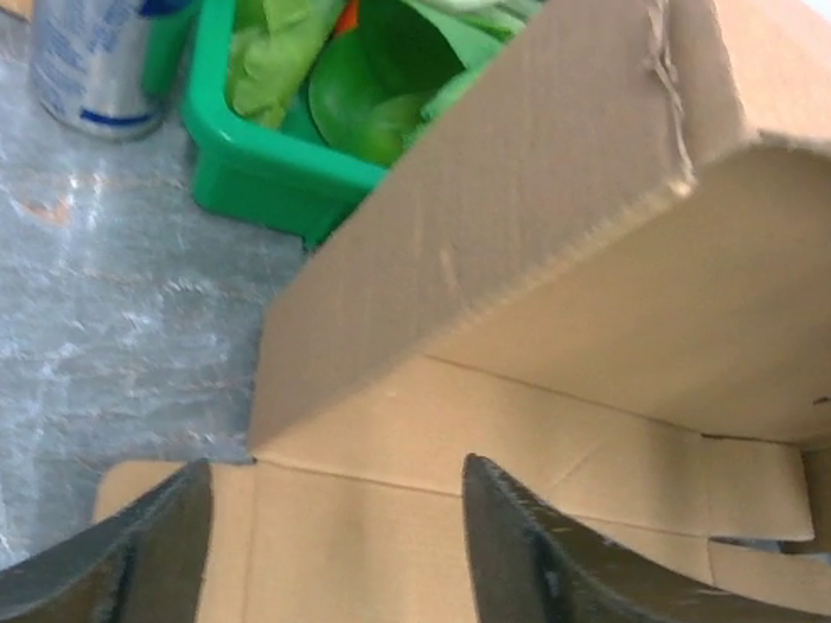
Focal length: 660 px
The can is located 17.1 centimetres from the end effector's fingertips.
